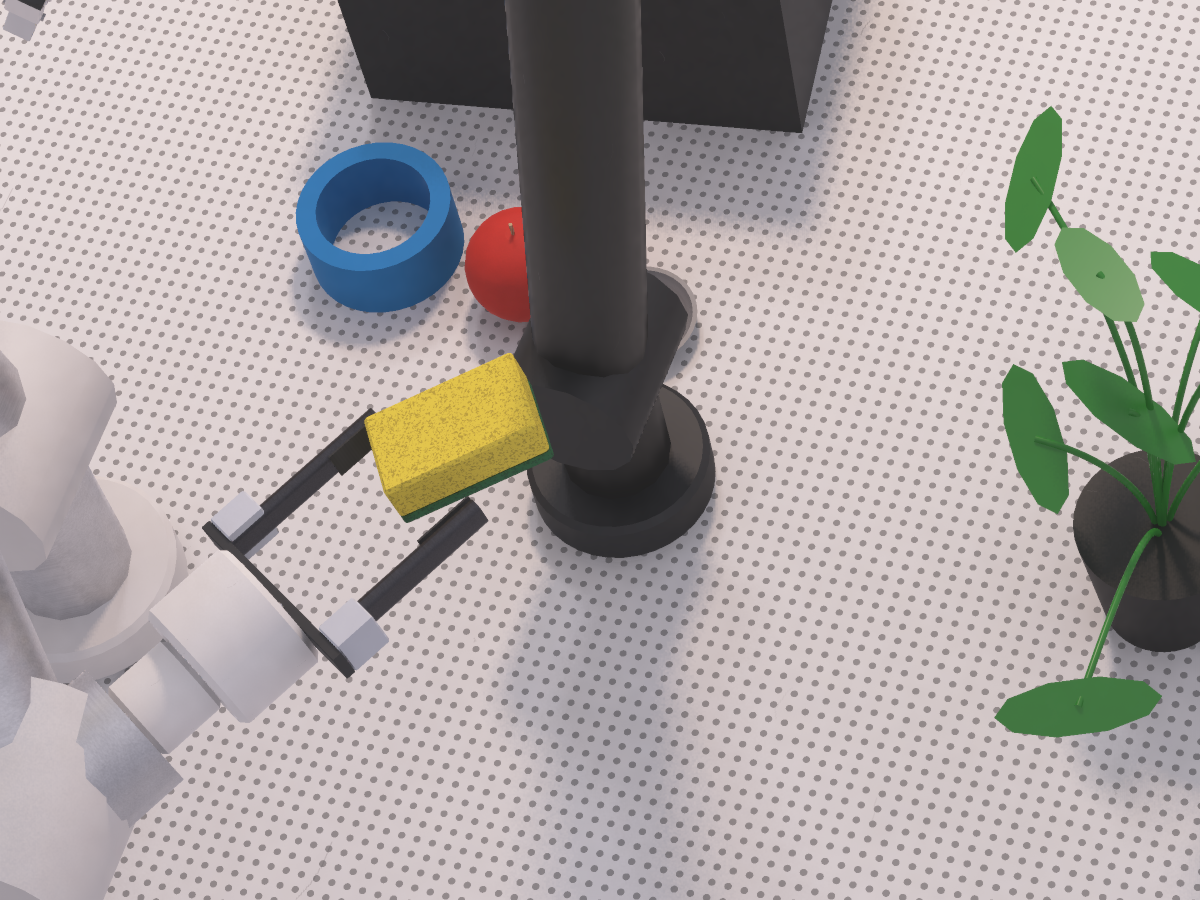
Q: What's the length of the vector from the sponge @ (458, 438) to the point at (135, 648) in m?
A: About 0.37 m.
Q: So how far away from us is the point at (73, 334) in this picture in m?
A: About 2.16 m.
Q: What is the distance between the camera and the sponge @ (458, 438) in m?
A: About 1.74 m.
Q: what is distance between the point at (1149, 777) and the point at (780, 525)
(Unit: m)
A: About 0.28 m.
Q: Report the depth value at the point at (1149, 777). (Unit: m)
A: About 1.88 m.
